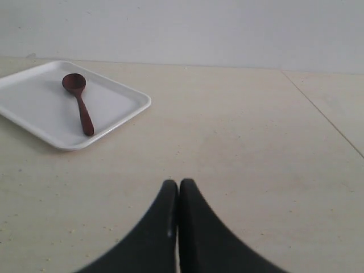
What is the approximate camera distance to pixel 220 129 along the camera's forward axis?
18.78 inches

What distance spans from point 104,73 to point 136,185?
13.02 inches

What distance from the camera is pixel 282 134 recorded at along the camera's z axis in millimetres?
487

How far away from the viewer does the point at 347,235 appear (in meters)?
0.326

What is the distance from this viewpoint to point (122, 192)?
1.123 ft

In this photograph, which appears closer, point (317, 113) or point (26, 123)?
point (26, 123)

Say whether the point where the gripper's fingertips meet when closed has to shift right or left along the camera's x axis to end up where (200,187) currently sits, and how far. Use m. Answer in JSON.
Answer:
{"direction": "right", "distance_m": 0.027}

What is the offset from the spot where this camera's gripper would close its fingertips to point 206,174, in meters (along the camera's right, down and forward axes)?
(0.036, 0.037, 0.263)

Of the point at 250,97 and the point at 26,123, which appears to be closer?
the point at 26,123

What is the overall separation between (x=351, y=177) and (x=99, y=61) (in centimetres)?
54.7

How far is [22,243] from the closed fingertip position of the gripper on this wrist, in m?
0.235

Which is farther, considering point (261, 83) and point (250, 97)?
point (261, 83)

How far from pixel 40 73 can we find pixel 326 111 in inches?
22.93

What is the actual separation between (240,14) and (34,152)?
49.8 centimetres

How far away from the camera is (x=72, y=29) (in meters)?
0.608

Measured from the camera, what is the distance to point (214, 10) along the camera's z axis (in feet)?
2.017

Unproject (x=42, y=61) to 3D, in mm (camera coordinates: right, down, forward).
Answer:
(-303, -138, 621)

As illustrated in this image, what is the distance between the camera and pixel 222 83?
2.071 feet

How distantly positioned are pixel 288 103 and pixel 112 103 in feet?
1.166

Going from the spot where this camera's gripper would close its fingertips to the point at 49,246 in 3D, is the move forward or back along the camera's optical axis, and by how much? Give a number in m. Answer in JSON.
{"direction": "forward", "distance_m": 0.157}

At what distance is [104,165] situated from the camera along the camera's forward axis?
377 millimetres

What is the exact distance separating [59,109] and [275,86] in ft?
1.513

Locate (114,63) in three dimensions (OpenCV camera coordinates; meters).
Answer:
(-0.154, -0.141, 0.653)

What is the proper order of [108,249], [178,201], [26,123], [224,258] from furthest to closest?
[26,123], [108,249], [178,201], [224,258]

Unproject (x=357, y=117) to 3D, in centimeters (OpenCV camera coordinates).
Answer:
(35.5, -1.4, 56.8)

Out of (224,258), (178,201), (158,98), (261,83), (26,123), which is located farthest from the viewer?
(261,83)

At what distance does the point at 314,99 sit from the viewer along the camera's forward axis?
0.613m
